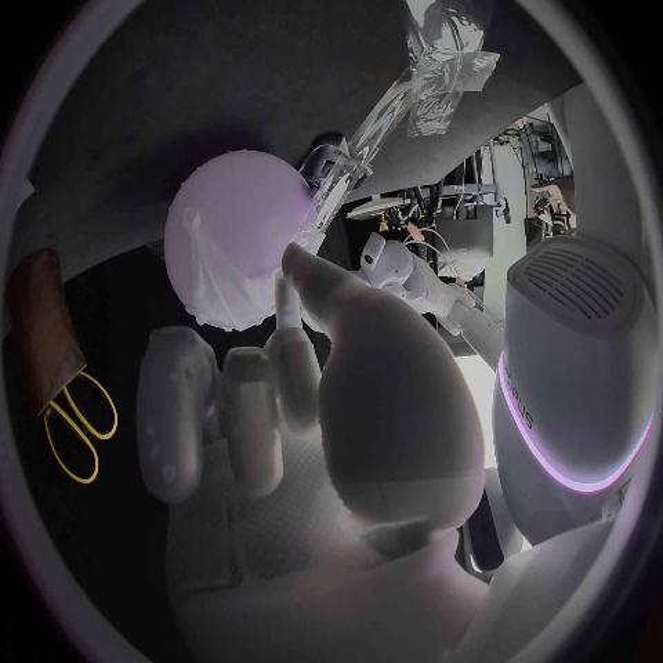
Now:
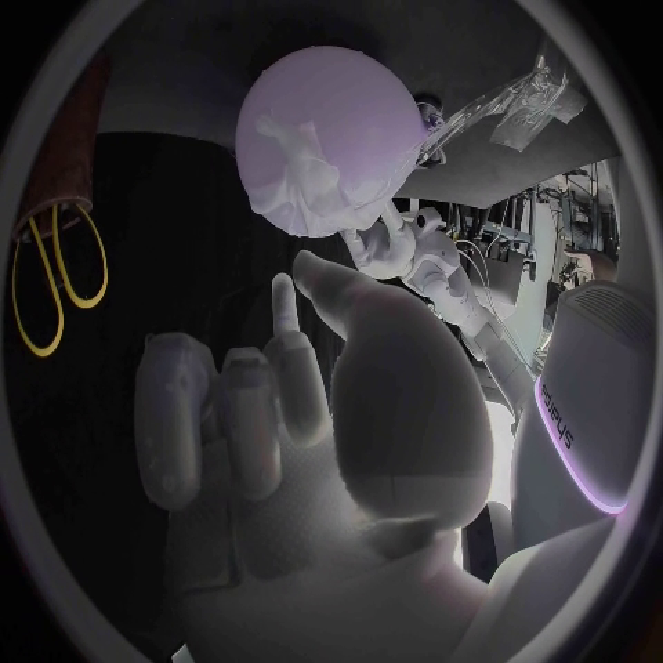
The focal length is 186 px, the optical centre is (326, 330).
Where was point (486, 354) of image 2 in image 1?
[461, 327]
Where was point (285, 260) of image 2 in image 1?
hidden
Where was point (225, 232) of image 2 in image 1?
hidden
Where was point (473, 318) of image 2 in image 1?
[441, 302]
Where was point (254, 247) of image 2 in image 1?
hidden
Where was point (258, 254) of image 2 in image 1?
hidden
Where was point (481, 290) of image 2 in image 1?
[456, 254]
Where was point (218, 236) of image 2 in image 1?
hidden
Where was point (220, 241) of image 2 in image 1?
hidden
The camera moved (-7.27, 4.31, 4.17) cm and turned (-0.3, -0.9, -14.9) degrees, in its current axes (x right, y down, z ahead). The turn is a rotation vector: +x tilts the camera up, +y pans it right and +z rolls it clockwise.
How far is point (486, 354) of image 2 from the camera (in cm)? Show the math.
In image 1: (461, 327)
Lens distortion: too large to triangulate
Depth: about 42.5 cm
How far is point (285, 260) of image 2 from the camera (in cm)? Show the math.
In image 1: hidden, so can't triangulate
Depth: about 93.8 cm
